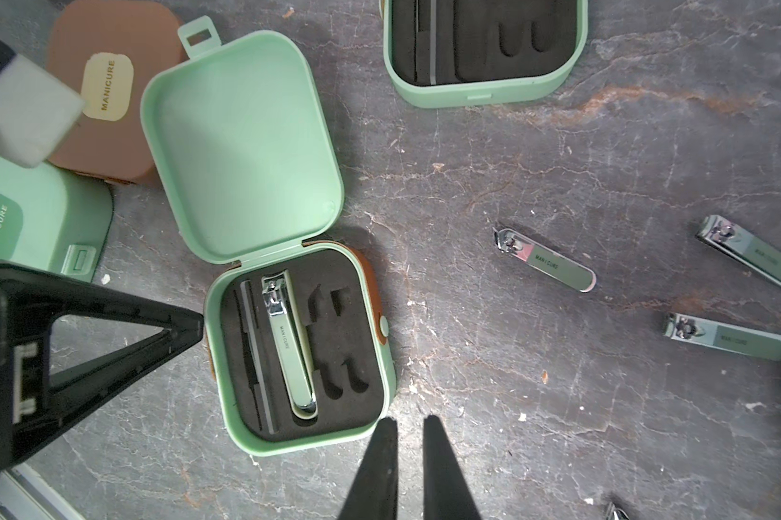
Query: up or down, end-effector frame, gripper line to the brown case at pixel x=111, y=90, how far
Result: Should be 0.089 meters up.
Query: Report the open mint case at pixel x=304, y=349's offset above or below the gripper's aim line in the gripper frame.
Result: Go 0.047 meters down.
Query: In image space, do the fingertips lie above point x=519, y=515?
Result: Yes.
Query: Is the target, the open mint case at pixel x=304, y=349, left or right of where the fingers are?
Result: I'm going with left.
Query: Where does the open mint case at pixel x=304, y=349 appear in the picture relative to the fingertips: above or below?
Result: In the picture, the open mint case at pixel x=304, y=349 is above the fingertips.
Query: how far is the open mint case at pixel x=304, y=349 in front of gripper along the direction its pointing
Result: Estimated 0.094 meters.
